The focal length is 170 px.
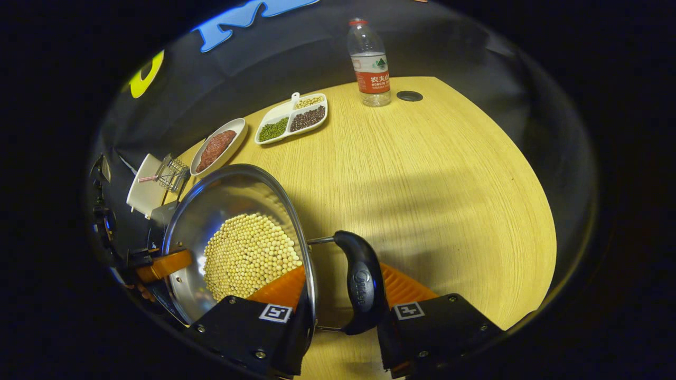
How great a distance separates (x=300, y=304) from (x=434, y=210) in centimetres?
15.5

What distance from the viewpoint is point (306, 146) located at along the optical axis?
26.6cm

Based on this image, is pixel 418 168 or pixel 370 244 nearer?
pixel 370 244

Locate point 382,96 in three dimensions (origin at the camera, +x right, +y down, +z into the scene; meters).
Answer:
(0.078, -0.201, 0.253)

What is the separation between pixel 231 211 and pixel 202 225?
0.068 metres

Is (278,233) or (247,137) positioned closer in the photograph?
(278,233)

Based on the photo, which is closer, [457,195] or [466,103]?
[457,195]

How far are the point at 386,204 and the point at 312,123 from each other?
208 millimetres

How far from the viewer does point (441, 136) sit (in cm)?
20.1

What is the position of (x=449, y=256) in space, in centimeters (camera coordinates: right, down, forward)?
(10.6, 6.8, 12.8)

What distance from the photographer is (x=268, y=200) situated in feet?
0.592

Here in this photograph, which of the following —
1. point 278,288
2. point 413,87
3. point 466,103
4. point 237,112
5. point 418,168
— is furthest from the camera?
point 237,112

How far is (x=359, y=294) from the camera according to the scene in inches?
3.25

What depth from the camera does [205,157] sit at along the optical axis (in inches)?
13.14

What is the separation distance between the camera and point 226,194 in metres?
0.198

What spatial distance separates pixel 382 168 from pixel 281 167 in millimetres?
156

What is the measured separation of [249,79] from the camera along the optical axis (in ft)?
1.024

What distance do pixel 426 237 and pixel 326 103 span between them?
31.8 centimetres

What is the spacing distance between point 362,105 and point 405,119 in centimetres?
10.0

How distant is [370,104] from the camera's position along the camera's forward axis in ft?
0.895

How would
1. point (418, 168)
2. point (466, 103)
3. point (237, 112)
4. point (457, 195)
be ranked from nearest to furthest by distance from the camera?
point (457, 195)
point (418, 168)
point (466, 103)
point (237, 112)

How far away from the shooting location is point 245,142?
344mm

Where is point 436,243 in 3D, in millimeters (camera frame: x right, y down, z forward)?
(95, 54, 139)
